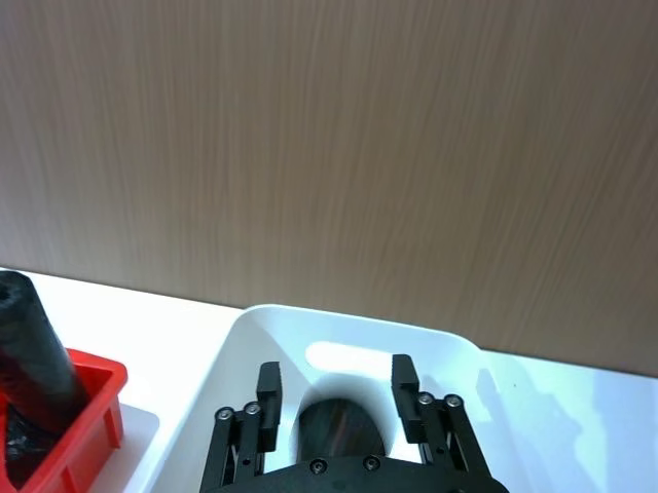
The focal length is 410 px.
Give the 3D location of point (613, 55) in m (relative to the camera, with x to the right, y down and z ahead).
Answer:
(0.236, -0.158, 0.330)

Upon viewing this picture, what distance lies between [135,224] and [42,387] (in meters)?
0.244

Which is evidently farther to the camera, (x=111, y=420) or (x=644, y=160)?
(x=644, y=160)

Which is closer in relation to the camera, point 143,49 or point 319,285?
point 143,49

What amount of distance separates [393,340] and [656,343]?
343 millimetres

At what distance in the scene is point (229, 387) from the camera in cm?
30.1

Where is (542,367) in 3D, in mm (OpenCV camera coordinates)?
(253, 141, 472)

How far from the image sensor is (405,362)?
0.154m

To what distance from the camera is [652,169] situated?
1.207ft

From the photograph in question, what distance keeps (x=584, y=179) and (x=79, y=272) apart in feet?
1.894

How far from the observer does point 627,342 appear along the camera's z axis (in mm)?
457

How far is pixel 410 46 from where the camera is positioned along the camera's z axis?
34.5cm

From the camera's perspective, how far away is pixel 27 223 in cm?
47.8

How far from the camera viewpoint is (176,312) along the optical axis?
48.0 centimetres

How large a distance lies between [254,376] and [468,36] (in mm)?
337

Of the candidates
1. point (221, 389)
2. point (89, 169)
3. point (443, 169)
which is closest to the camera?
point (221, 389)

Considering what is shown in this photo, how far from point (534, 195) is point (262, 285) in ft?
1.010

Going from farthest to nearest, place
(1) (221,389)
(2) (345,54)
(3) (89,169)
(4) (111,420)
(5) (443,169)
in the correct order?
(3) (89,169) → (5) (443,169) → (2) (345,54) → (4) (111,420) → (1) (221,389)

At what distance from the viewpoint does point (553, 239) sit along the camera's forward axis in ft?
1.350

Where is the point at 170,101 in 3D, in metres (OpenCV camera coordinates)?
(-0.152, -0.142, 0.391)

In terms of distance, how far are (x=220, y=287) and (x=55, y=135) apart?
239mm

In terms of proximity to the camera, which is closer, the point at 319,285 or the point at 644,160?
the point at 644,160

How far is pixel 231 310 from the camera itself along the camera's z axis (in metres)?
0.495
